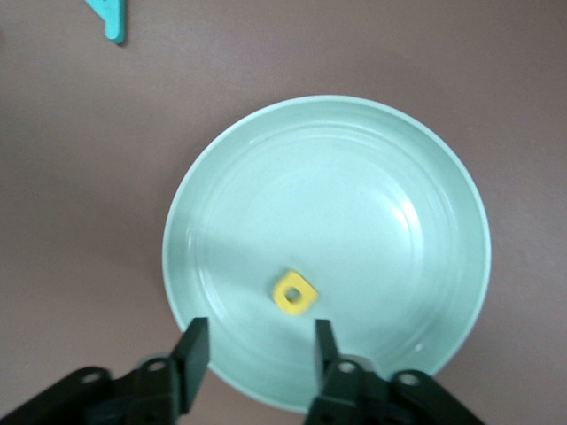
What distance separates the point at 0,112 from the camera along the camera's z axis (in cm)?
22.9

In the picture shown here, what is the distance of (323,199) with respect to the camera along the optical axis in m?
0.223

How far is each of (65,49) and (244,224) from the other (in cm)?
16.4

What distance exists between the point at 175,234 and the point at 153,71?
0.108m

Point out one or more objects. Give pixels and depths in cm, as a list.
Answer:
- green plate [327,247]: 22.7 cm

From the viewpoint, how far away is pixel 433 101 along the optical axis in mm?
219

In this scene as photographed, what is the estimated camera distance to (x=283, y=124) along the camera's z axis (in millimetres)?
208

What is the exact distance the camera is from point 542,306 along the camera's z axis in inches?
9.16

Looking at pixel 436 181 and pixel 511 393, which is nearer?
pixel 436 181

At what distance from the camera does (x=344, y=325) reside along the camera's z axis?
0.233 meters

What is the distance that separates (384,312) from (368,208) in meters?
0.071

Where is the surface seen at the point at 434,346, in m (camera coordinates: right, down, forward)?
(0.096, 0.085, 0.219)

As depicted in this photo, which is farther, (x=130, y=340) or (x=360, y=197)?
(x=130, y=340)

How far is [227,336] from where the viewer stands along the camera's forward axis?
0.230m

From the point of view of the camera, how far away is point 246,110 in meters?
0.224

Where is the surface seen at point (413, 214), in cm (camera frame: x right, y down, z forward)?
(8.2, 0.1, 22.1)

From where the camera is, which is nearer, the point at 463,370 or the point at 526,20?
the point at 526,20

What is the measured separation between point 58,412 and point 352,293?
17.3 cm
